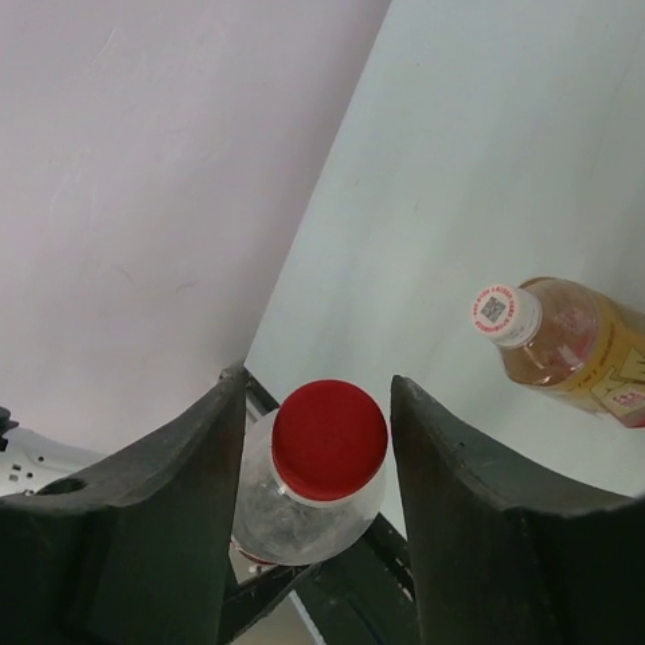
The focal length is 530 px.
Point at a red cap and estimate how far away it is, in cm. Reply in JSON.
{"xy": [329, 442], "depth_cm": 13.7}
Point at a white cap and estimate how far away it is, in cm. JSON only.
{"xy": [505, 312], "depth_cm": 26.0}
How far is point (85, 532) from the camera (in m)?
0.049
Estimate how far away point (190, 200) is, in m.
0.783
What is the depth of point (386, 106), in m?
0.709
